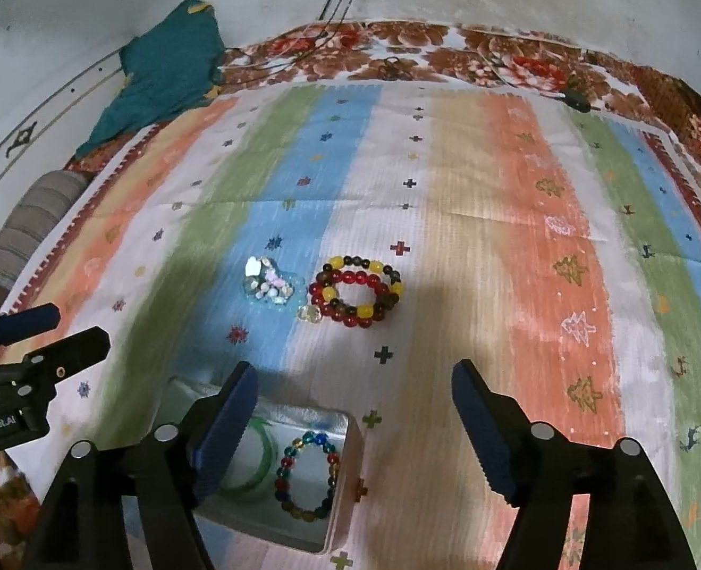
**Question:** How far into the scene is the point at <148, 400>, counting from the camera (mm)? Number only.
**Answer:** 262

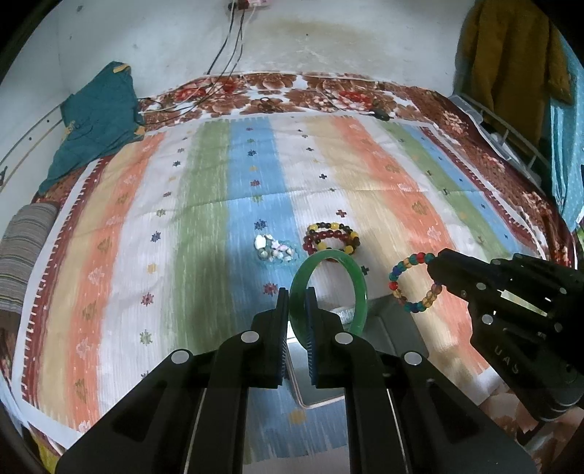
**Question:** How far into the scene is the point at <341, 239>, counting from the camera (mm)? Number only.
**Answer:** 360

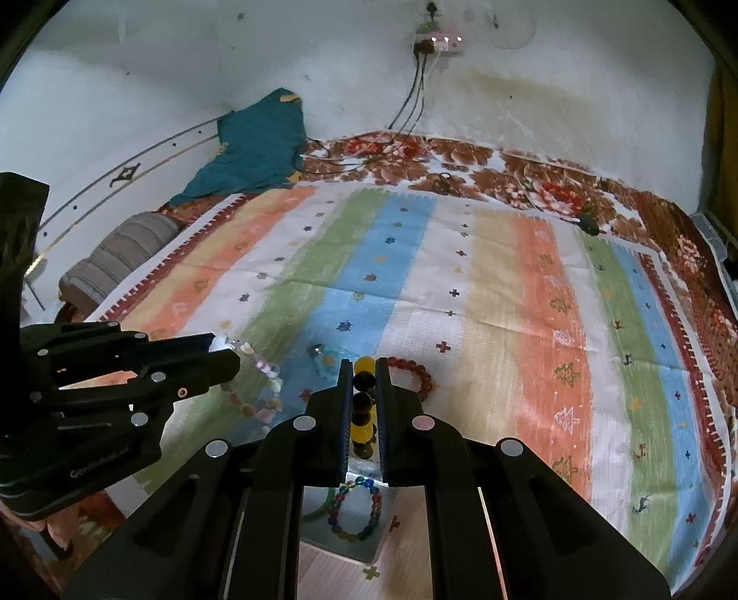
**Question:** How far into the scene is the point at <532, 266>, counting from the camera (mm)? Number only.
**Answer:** 479

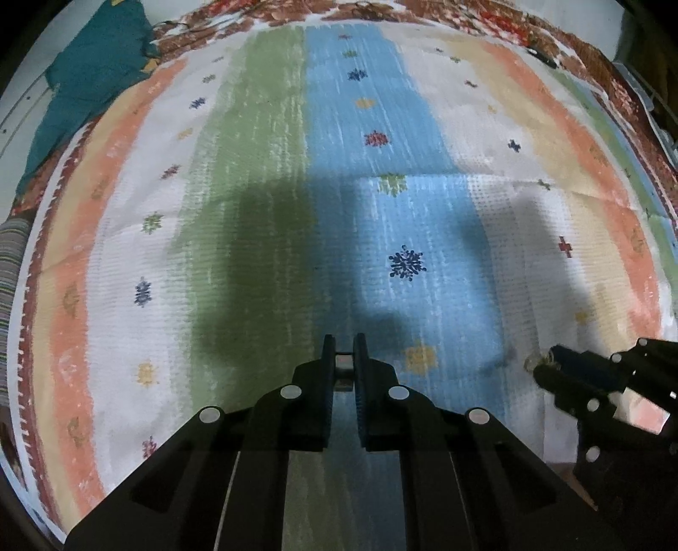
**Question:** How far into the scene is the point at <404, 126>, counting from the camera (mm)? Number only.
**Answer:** 195

